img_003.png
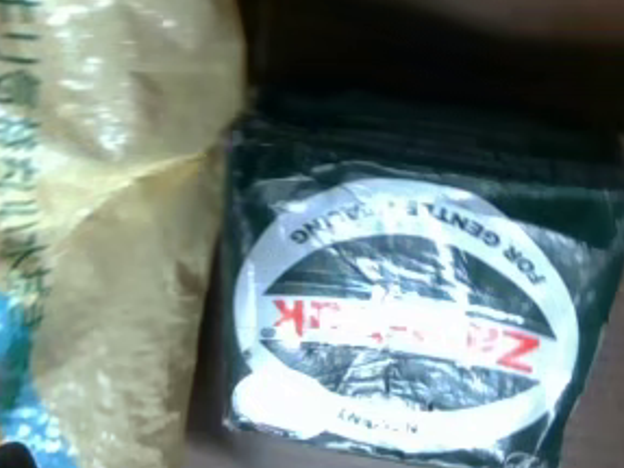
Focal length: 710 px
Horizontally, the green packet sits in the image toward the right.
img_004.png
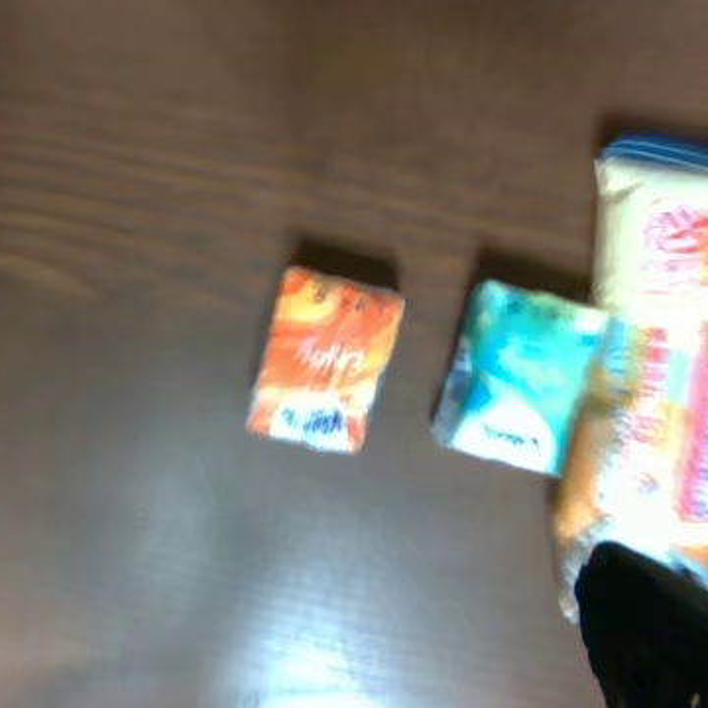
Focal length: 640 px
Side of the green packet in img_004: right.
